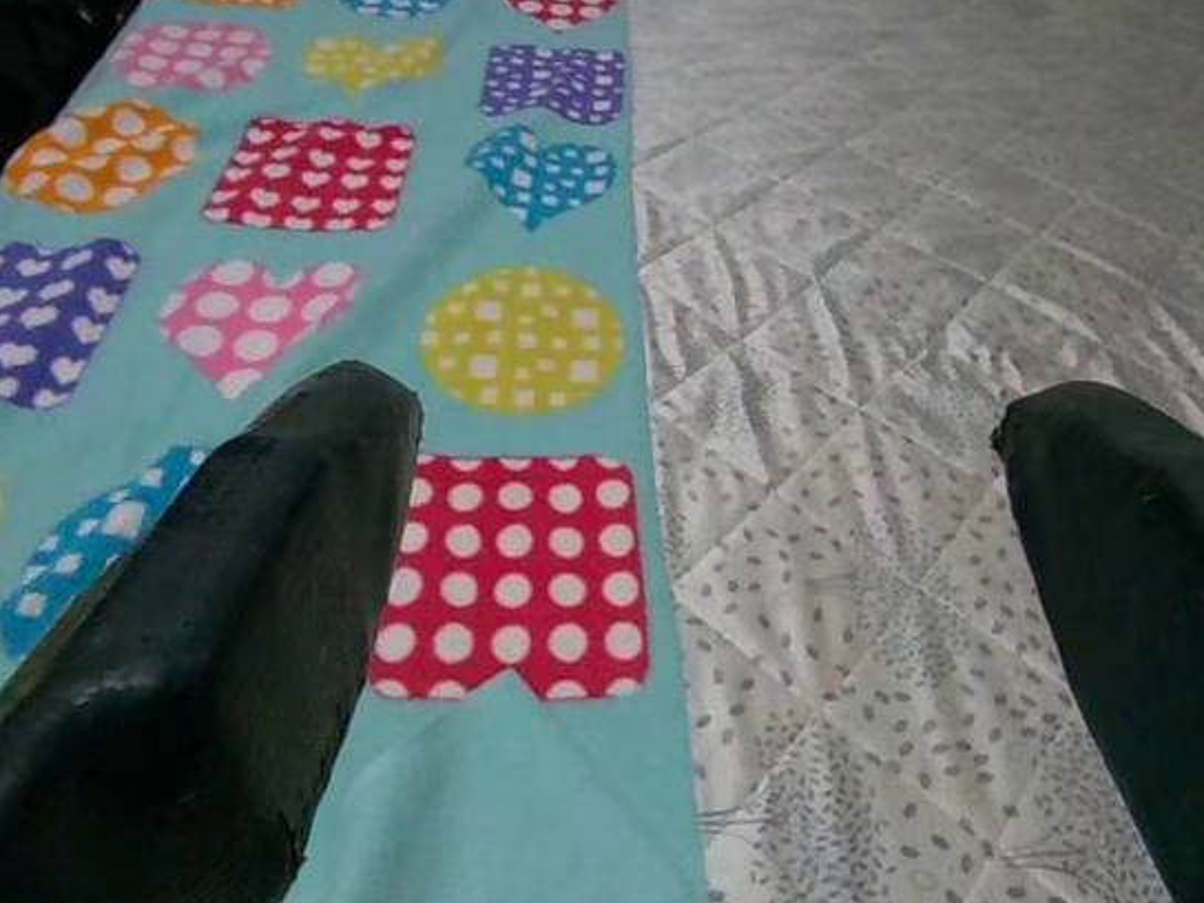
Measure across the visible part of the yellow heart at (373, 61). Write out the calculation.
Real size ≈ 12.1 cm
Edges: (304, 61), (439, 61)
Size in pixels = 439 − 304 = 135 px
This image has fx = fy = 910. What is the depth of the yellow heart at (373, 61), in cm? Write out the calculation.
Depth = focal length × real size / size in pixels = 910 × 12.1 / 135 = 81.6 cm
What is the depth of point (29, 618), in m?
0.430
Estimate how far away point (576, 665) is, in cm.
45.6
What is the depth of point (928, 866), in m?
0.413
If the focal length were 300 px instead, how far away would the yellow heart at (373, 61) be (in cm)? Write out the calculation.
Depth = focal length × real size / size in pixels = 300 × 12.1 / 135 = 26.9 cm
